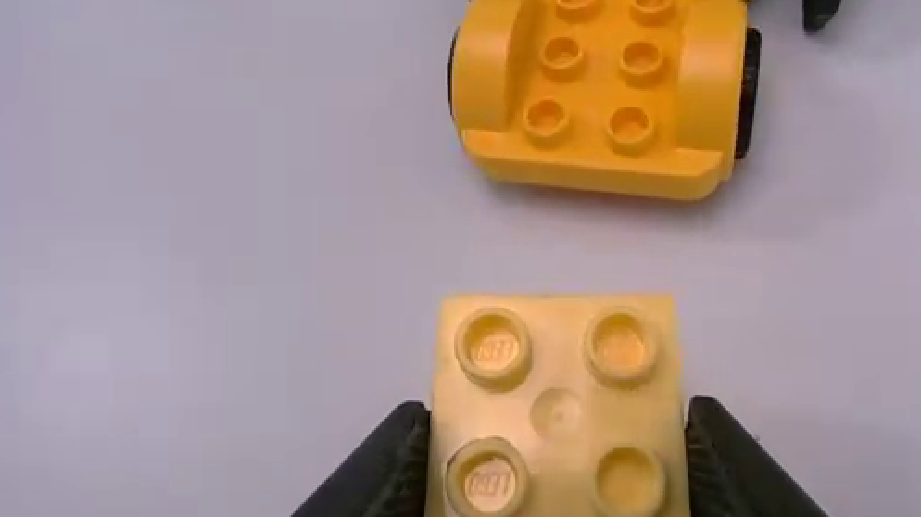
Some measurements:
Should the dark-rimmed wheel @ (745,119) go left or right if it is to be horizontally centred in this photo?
Left.
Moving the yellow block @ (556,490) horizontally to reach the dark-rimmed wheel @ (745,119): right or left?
Right.
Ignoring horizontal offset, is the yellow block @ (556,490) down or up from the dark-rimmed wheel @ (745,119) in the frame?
Down.
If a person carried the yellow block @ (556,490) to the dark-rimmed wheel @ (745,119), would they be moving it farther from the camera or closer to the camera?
Farther.
